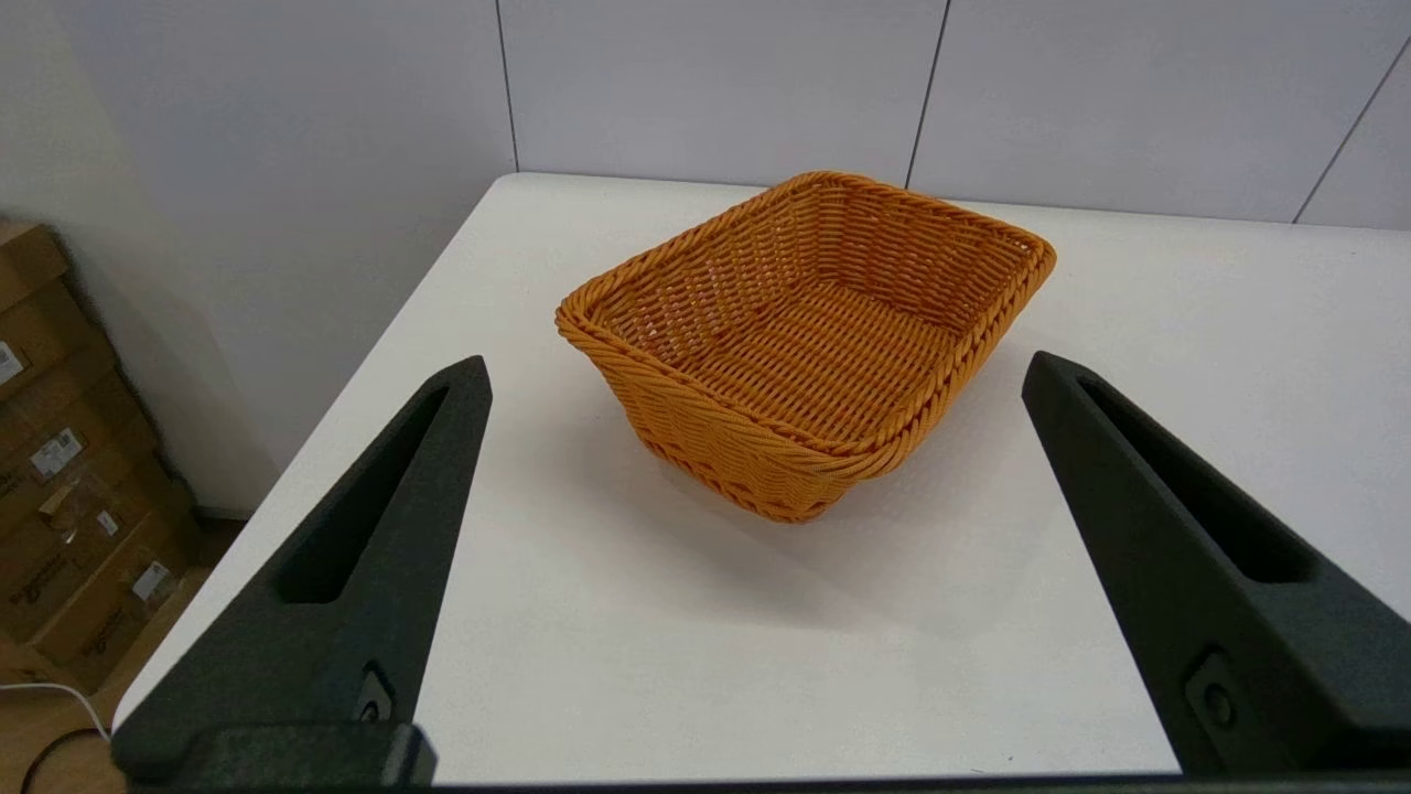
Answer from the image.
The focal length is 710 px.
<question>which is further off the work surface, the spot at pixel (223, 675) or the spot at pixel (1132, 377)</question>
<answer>The spot at pixel (223, 675)</answer>
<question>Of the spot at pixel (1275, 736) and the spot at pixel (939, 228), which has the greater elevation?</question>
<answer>The spot at pixel (1275, 736)</answer>
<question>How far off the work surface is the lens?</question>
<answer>296 millimetres</answer>
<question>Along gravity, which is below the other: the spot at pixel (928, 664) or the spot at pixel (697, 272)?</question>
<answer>The spot at pixel (928, 664)</answer>
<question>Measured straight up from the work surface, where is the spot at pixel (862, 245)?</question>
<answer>41 millimetres</answer>
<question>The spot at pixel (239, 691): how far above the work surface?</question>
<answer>233 millimetres</answer>
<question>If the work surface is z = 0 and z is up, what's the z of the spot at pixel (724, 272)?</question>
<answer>50 millimetres</answer>
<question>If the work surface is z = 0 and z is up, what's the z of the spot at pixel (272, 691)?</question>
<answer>233 millimetres</answer>
